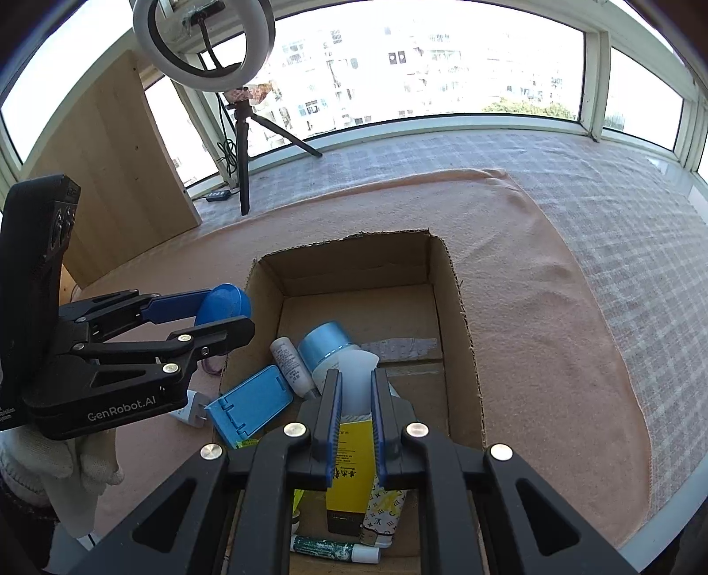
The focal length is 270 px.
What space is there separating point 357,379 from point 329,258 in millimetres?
150

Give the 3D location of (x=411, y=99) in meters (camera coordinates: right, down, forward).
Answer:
(0.116, -0.427, 0.435)

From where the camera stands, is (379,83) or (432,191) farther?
(379,83)

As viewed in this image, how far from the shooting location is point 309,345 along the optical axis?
0.22 meters

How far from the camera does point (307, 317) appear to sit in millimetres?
268

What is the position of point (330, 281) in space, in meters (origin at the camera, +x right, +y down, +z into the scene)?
(-0.025, -0.025, 0.267)

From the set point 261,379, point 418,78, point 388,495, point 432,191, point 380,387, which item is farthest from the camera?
point 418,78

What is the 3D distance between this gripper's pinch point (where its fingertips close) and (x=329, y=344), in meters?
0.09

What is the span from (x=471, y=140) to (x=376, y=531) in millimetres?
593

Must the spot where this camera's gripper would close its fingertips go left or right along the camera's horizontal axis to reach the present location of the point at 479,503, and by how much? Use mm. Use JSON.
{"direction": "right", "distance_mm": 34}

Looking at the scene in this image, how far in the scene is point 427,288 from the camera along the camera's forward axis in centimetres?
25.5

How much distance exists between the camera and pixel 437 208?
1.063ft

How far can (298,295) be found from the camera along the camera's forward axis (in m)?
0.28

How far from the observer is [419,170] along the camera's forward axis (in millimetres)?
388

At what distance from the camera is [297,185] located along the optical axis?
0.44m

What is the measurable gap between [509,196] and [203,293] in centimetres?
37.5

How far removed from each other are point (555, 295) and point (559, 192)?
0.714 feet

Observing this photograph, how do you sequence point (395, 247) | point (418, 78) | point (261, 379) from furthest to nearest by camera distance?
point (418, 78) > point (395, 247) > point (261, 379)

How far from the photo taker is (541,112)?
1.371 feet

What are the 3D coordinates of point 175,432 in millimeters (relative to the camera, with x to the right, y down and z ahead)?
(-200, 139, 231)

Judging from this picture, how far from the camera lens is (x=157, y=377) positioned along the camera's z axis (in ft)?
0.28

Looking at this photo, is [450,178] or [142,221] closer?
[450,178]

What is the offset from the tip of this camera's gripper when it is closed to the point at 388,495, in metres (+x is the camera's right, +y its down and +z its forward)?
(0.020, 0.084, 0.014)

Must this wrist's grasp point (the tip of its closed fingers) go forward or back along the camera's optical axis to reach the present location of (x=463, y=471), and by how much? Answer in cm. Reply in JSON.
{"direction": "back", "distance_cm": 6.8}

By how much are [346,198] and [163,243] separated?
40.1 cm

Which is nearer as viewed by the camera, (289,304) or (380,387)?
(380,387)

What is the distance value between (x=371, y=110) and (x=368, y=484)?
1.977 feet
